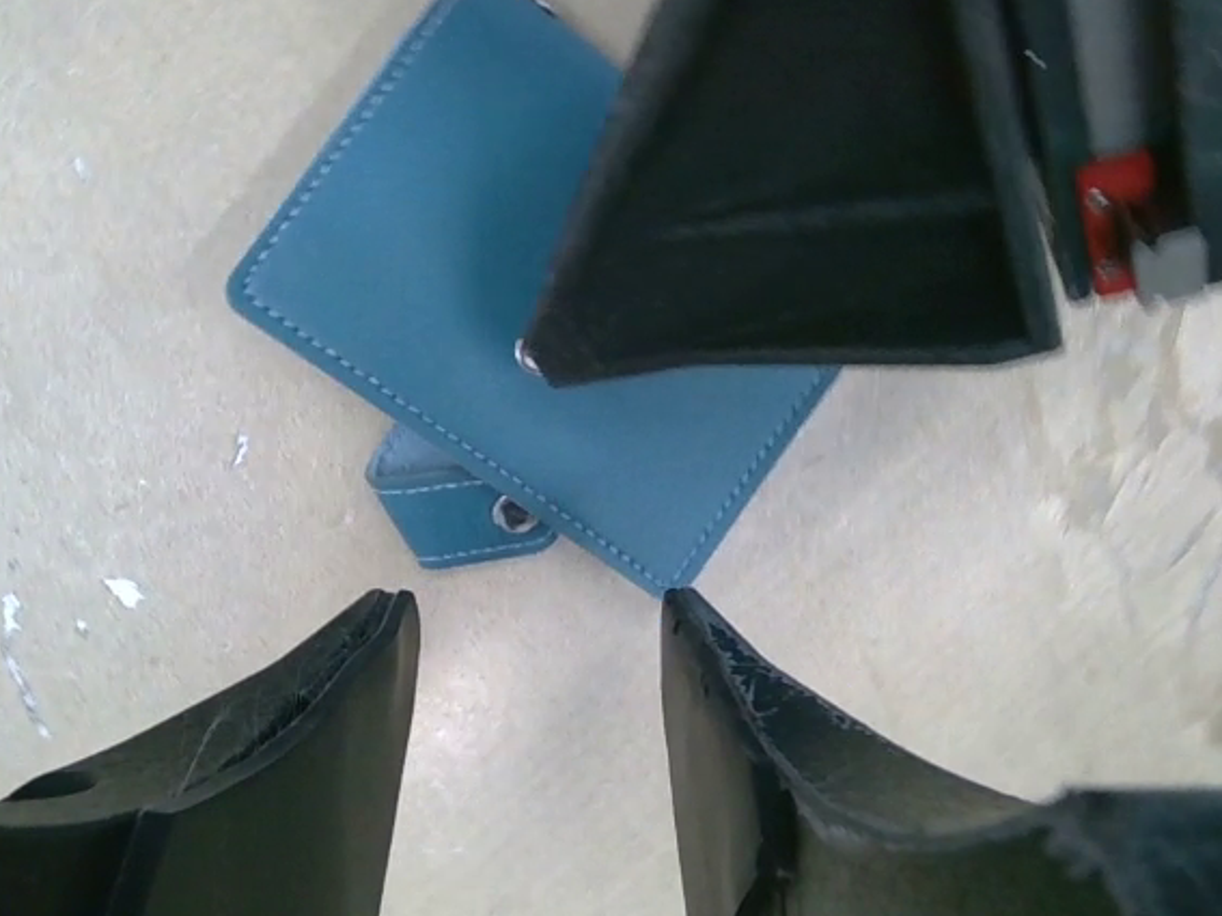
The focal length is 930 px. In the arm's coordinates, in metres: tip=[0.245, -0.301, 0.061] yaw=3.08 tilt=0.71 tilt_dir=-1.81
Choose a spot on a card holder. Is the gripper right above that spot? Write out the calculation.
Card holder: pixel (391, 274)
Spot straight below the gripper: (516, 553)
Gap right in the image ≈ -0.023 m
Gap up in the image ≈ 0.055 m
Image right, in the arm's axes = (cos(yaw), sin(yaw)) = (cos(3.08), sin(3.08)) = (-0.998, 0.062)
Image up, in the arm's axes = (-sin(yaw), cos(yaw)) = (-0.062, -0.998)
Move = gap right * image right + gap up * image up = -0.023 * (-0.998, 0.062) + 0.055 * (-0.062, -0.998) = (0.020, -0.056) m
Goal = tip + move = (0.245, -0.301) + (0.020, -0.056) = (0.265, -0.357) m
Length of the move = sqrt(0.020^2 + (-0.056)^2) = 0.059 m
Lined up (within 0.02 m)? 0.059 >= 0.02, so no
